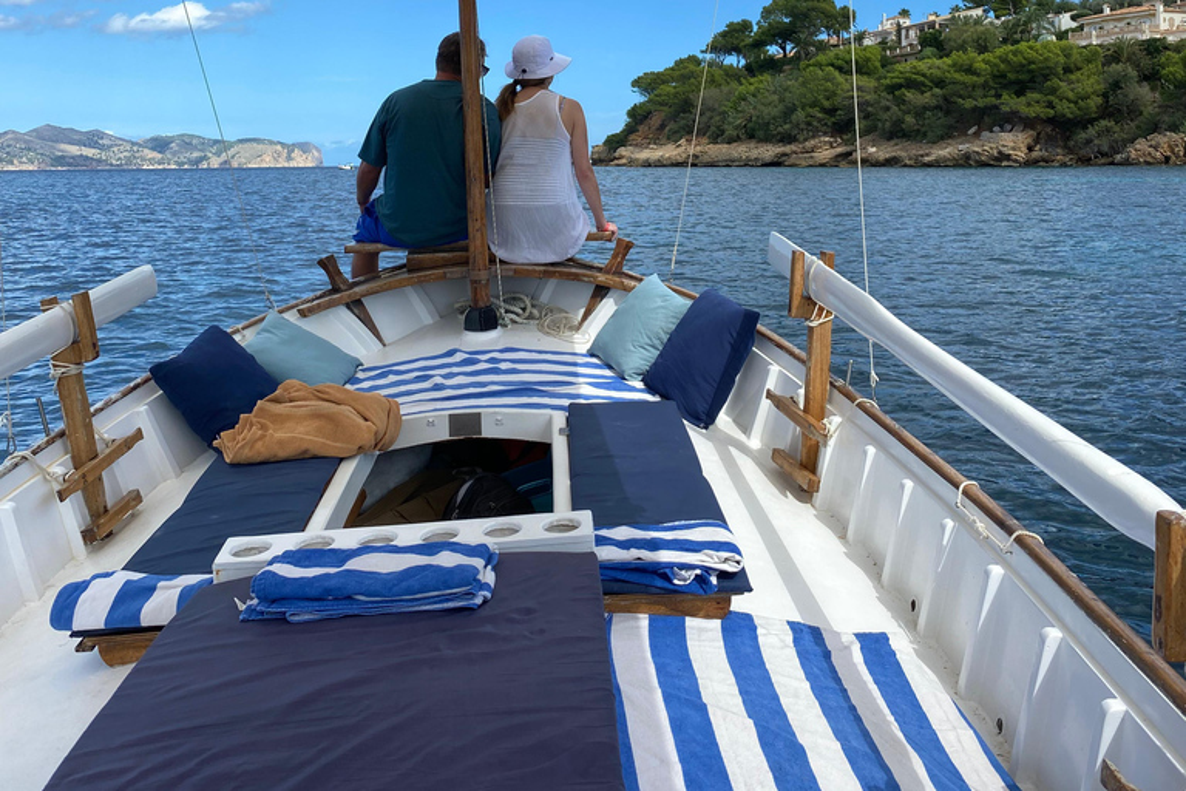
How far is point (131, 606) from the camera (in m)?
2.041
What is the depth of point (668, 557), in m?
2.166
